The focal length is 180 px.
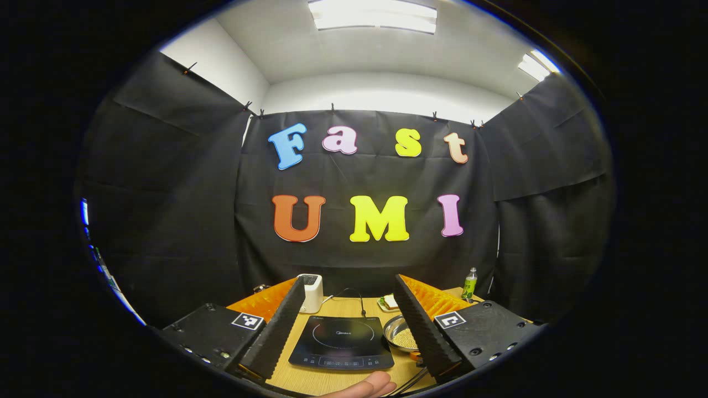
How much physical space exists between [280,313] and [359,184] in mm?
989

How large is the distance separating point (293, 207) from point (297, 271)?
16.57 inches

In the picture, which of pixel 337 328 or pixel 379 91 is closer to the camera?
pixel 337 328

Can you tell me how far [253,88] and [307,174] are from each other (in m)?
1.916

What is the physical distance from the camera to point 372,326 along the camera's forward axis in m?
0.478

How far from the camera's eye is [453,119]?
1.252 m

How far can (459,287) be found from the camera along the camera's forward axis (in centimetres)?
81.9

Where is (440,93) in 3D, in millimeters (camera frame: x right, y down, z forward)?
(1040, -1470, 1536)

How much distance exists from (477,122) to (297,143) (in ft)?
5.311

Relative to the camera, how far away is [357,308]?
0.683m

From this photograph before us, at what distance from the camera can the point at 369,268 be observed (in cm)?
92.4

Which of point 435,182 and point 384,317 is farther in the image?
point 435,182

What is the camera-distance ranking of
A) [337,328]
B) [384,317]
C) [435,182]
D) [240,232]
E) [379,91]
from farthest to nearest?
[379,91] > [435,182] > [240,232] > [384,317] > [337,328]

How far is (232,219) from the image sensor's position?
86.2 centimetres

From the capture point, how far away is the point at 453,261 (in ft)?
2.932

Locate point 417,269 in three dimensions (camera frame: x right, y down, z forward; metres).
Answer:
(0.377, 0.450, 0.915)

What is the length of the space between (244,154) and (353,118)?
823mm

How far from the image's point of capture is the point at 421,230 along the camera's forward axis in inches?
38.63

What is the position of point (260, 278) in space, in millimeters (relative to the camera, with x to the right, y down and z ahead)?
(-558, 525, 869)

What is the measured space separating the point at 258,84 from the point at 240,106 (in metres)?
1.364

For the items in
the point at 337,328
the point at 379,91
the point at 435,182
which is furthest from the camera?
the point at 379,91

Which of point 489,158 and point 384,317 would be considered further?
point 489,158

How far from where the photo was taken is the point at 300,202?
0.991 m
